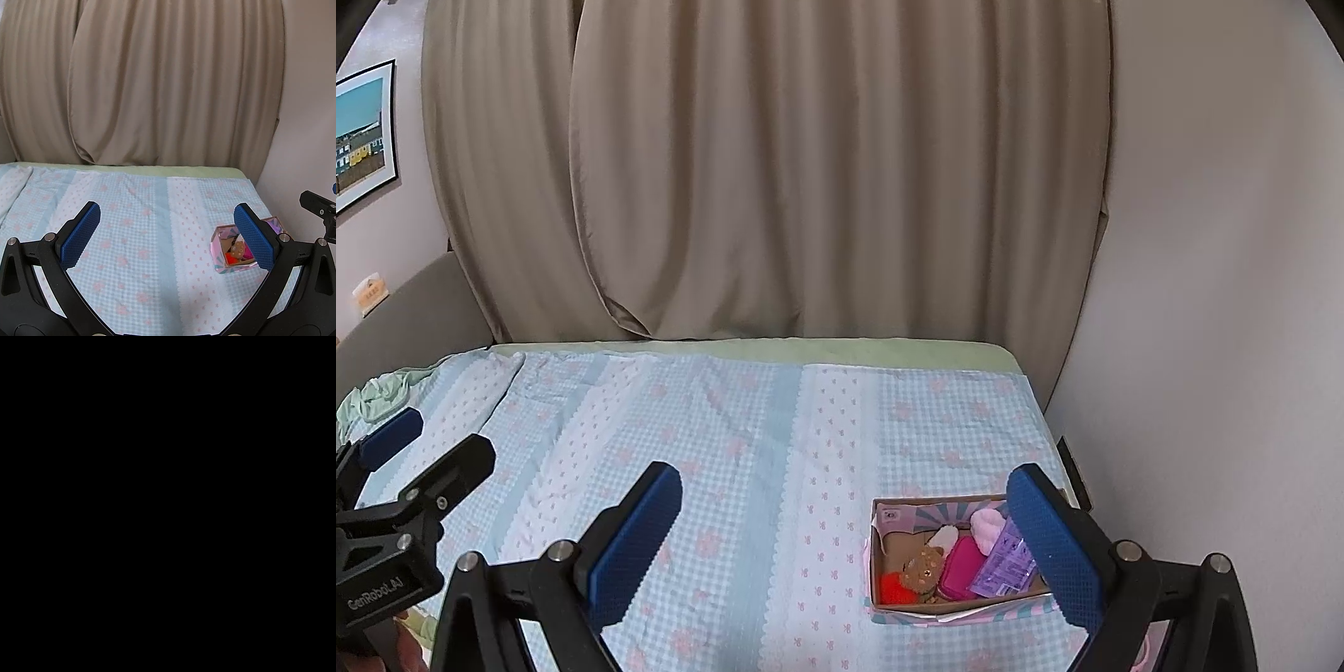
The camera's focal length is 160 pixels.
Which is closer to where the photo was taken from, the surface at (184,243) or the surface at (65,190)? surface at (184,243)
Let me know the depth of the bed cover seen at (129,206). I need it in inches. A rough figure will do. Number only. 30
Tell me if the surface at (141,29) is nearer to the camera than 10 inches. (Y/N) N.
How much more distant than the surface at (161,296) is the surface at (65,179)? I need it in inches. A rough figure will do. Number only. 18
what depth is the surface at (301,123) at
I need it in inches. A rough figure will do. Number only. 26
